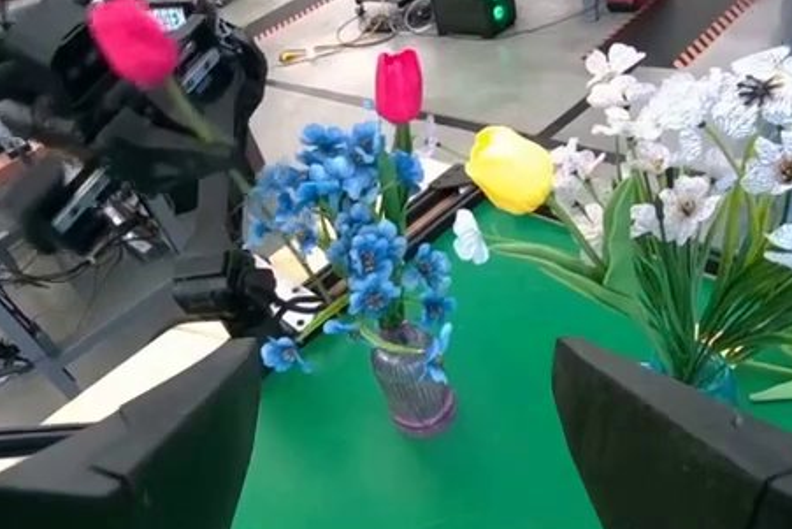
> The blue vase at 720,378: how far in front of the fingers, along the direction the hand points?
roughly 0.220 metres
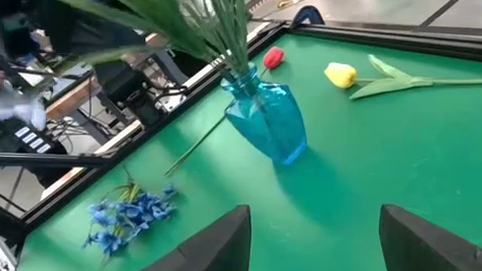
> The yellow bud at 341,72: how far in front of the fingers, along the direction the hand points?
roughly 0.399 metres
